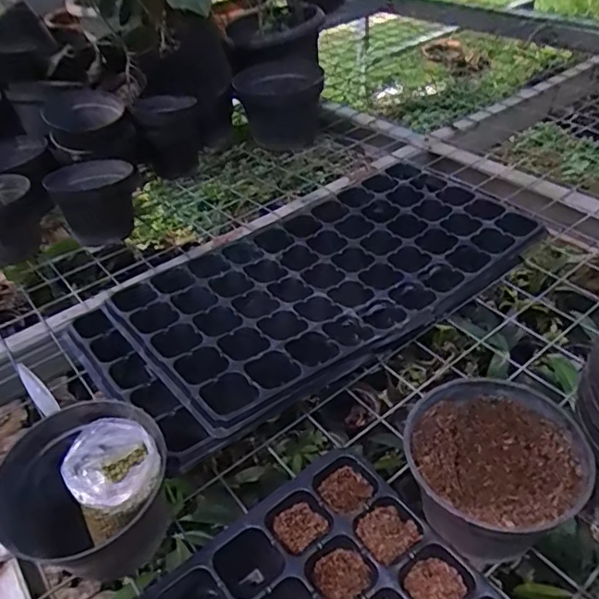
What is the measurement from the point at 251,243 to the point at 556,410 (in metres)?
0.446

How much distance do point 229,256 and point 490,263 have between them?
336 millimetres

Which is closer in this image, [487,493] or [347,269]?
[487,493]

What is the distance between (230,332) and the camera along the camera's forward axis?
0.598 meters

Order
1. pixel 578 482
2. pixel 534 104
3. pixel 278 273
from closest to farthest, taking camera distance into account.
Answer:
1. pixel 578 482
2. pixel 278 273
3. pixel 534 104

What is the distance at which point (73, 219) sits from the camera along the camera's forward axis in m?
0.907

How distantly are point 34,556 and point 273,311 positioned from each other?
1.122 ft

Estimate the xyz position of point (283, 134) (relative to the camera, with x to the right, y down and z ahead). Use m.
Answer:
(-0.034, -0.348, 1.156)

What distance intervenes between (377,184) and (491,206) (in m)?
0.175

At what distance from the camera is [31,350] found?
27.63 inches

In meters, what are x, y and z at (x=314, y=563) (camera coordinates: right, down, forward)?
(0.012, 0.213, 0.443)

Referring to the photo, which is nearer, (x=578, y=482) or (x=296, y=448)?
(x=578, y=482)

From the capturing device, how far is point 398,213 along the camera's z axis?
796mm

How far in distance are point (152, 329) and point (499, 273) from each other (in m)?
0.441

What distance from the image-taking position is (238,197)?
274.6 cm

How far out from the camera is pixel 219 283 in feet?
2.223

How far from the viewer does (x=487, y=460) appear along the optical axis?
0.450 metres

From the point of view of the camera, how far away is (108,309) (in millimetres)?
622

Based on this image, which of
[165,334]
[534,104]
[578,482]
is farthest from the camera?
[534,104]

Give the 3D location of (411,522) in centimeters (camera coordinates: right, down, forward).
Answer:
(9.4, 18.7, 45.8)

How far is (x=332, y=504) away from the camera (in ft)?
1.566

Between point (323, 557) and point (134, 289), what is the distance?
0.391 m

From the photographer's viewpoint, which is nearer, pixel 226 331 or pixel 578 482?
pixel 578 482
